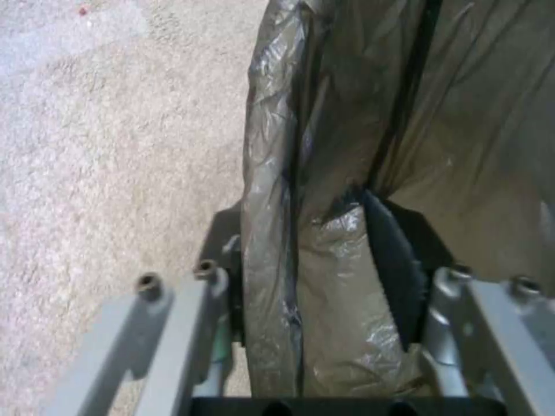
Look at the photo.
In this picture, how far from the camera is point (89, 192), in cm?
29.8
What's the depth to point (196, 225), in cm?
30.7
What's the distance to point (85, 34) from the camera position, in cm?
34.4
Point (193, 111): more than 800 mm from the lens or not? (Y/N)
N
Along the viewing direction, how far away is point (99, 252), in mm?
284
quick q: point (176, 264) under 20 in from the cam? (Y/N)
Y
